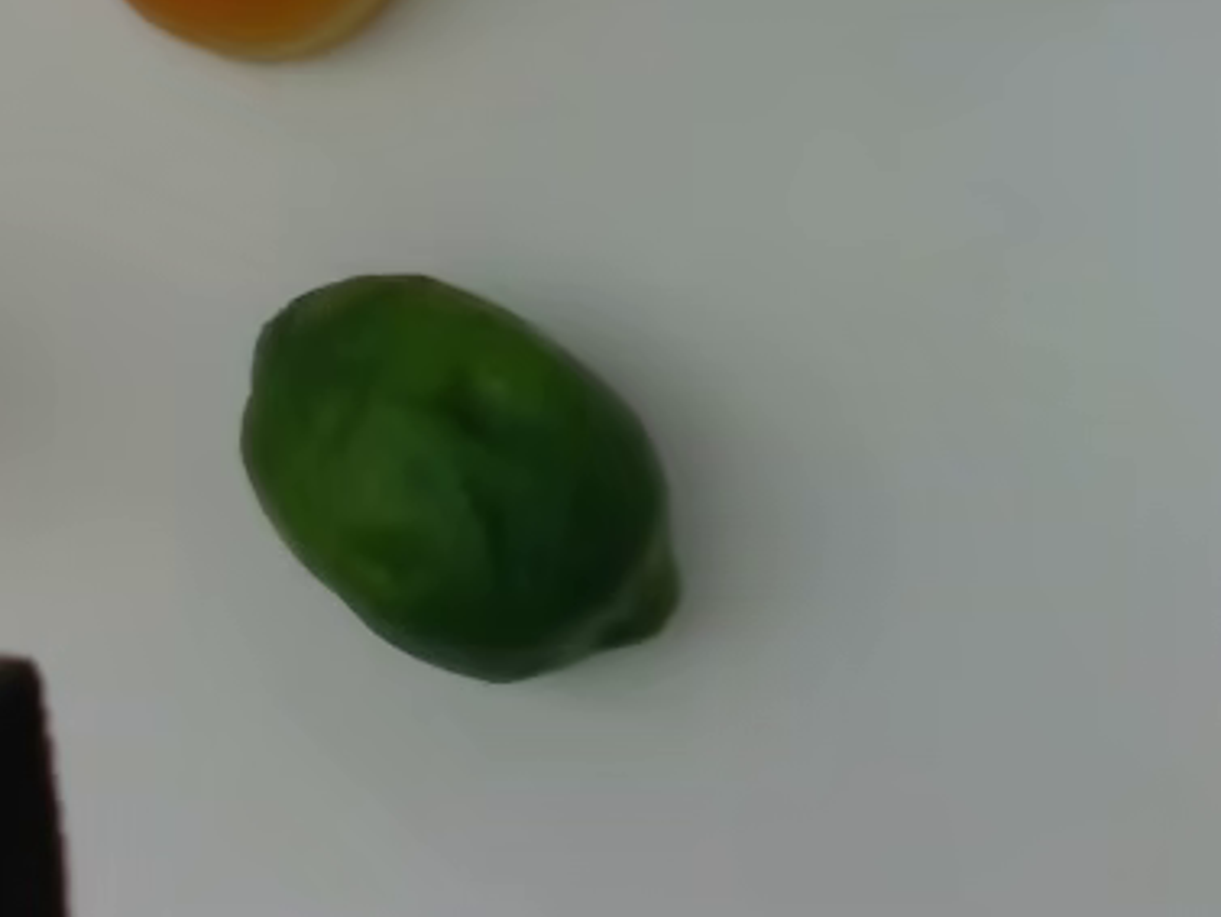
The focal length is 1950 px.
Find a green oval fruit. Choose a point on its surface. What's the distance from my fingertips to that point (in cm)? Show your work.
Where the fingertips would meet: at (767, 743), depth ≈ 12.0 cm
Green oval fruit: at (445, 464), depth ≈ 32.1 cm
Ahead = object depth − fingertip depth = 32.1 − 12.0 = 20.1 cm
Right of the fingertips ≈ -4.5 cm
Down from the fingertips ≈ 0.6 cm
Total distance = √(ahead² + right² + down²) = √(20.1² + (-4.5)² + 0.6²) = 20.6 cm
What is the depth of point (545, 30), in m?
0.414
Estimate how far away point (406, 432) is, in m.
0.323
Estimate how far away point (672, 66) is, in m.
0.410
